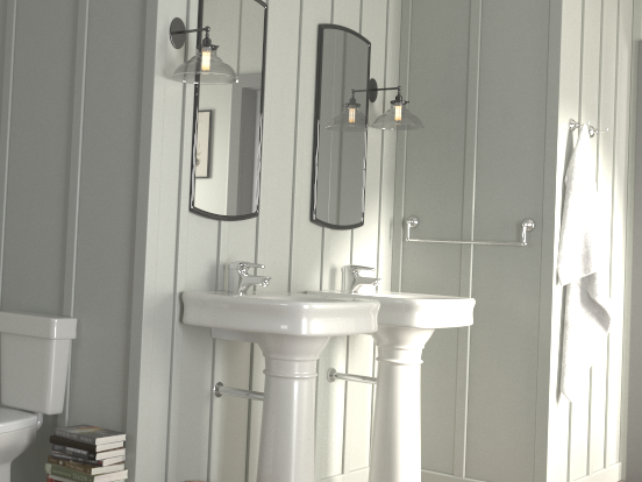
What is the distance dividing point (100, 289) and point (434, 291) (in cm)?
182

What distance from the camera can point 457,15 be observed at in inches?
190

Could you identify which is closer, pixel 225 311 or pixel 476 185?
pixel 225 311

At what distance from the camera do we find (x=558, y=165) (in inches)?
181

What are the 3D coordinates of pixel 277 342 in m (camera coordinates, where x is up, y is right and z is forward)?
(-0.35, -0.15, 3.55)

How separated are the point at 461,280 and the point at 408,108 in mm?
844

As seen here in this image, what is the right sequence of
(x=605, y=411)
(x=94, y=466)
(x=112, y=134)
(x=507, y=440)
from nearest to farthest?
(x=94, y=466) < (x=112, y=134) < (x=507, y=440) < (x=605, y=411)

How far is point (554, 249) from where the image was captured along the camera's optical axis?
457cm

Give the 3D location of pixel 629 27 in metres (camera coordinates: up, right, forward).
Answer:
(1.08, 1.54, 5.42)

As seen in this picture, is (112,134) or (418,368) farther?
(418,368)

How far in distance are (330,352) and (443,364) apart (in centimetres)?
60

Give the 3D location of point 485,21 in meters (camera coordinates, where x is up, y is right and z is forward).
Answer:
(0.99, 0.73, 4.76)

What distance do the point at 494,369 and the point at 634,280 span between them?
1.12 metres

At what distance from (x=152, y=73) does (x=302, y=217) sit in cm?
108

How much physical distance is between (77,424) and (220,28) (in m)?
1.53

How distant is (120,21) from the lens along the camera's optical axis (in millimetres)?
3571

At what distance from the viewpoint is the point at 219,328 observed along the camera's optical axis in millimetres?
3767

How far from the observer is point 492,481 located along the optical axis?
4688 mm

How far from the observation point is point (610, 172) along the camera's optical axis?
5.21 metres

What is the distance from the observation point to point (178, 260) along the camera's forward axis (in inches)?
142

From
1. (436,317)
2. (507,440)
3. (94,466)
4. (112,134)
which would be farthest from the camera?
(507,440)

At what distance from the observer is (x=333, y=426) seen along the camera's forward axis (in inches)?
179
